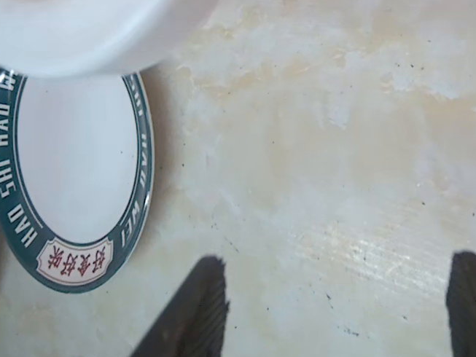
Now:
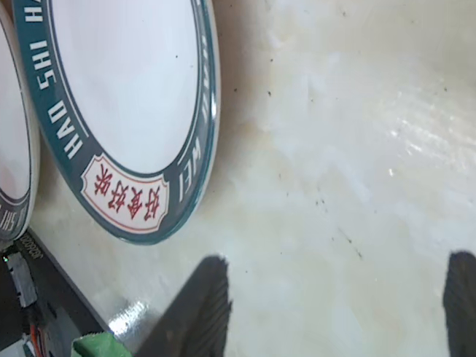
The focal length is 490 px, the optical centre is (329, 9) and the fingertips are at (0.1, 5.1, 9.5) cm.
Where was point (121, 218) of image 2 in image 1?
[72, 278]
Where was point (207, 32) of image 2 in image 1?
[146, 130]
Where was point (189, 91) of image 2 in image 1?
[130, 172]
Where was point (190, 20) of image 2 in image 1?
[133, 126]
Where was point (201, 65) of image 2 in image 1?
[140, 153]
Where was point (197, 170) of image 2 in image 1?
[136, 222]
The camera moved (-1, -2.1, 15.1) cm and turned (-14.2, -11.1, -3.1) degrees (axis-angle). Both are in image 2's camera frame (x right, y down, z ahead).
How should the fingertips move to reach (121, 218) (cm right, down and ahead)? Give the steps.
In image 1: (72, 278)
Lens distortion: small, but non-square pixels can throw off triangulation
Depth ≈ 23.2 cm
Right of the camera ≈ -9.9 cm
Down from the camera ≈ 9.3 cm
From the fingertips = (right, down, depth) - fingertips = (-9.9, 9.3, 23.2) - (0.1, 5.1, 9.5) = (-10.0, 4.2, 13.7) cm
Between the fingers? no
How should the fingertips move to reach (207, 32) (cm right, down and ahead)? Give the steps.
In image 1: (146, 130)
Lens distortion: small
Without the rotation = (146, 130) rotated by (14.2, 11.1, 3.1) degrees = (249, -4)
Parallax in x = 249 - 207 = 42 px
Pixels from centre = 249 - 329 = -80 px
Depth = (focal length · move right - pixels from centre · move ahead) / parallax = (490 · (-1) - (-80) · 15.1) / 42 = (-490 - (-1208)) / 42 = 718 / 42 = 17.1 cm
Right of the camera = (x - centre x) · depth / focal length = (207 - 329) · 17.1 / 490 = -4.3 cm
Down from the camera = (y - centre y) · depth / focal length = (32 - 9) · 17.1 / 490 = 0.8 cm
From the fingertips = (right, down, depth) - fingertips = (-4.3, 0.8, 17.1) - (0.1, 5.1, 9.5) = (-4.4, -4.3, 7.6) cm
Between the fingers? no
